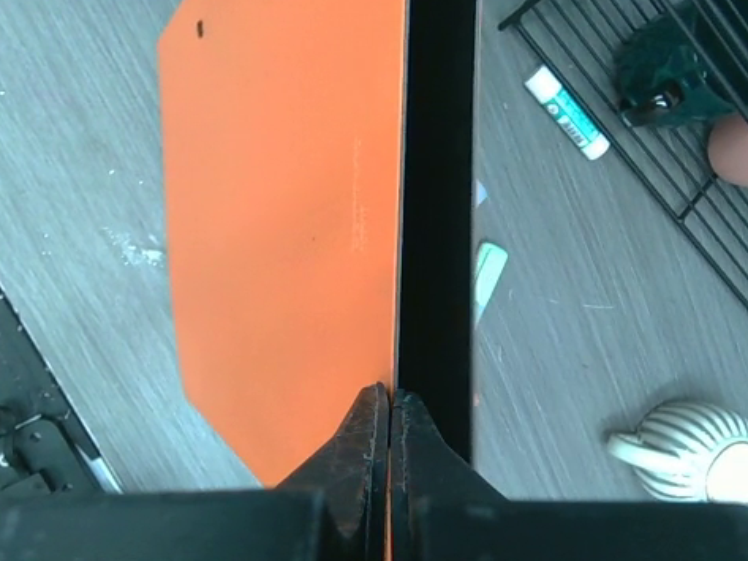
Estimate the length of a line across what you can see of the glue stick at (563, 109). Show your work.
Actual size ~ 8.0 cm
Opposite edges: (534, 74), (602, 154)
Size in the image = sqrt((602 - 534)**2 + (154 - 74)**2) = 105 px
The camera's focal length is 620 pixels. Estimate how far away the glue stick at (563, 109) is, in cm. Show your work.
Depth = focal length * actual size / size in the image = 620 * 8.0 / 105 = 47.2 cm
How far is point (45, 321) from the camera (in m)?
0.401
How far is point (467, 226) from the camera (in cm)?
15.8
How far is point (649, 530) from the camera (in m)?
0.033
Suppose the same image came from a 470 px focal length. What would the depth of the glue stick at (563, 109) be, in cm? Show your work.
Depth = focal length * actual size / size in the image = 470 * 8.0 / 105 = 35.8 cm
